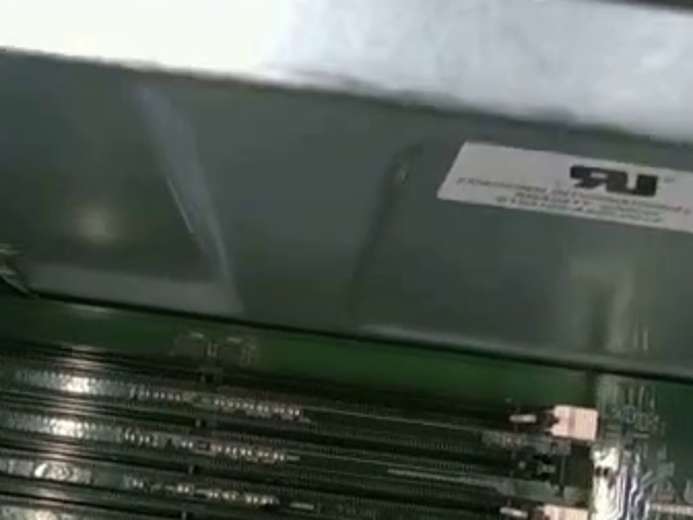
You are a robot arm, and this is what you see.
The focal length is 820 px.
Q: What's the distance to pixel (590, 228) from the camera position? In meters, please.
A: Estimated at 0.094 m.
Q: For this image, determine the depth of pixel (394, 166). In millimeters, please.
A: Close to 82 mm.
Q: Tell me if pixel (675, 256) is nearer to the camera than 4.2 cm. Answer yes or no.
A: no
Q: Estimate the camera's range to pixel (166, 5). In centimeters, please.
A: Maybe 4.1 cm.
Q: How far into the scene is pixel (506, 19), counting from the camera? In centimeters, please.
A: That's 4.2 cm.
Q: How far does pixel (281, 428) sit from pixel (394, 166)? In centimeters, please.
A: roughly 11.1 cm
